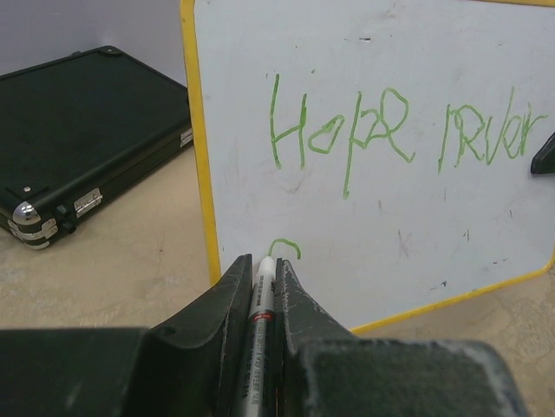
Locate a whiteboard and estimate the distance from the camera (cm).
(390,226), 22.1 centimeters
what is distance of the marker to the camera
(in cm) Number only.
11.4
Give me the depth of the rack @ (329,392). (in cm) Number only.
no rack visible
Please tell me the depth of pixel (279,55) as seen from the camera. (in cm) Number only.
16.8
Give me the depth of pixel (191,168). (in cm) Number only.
48.4
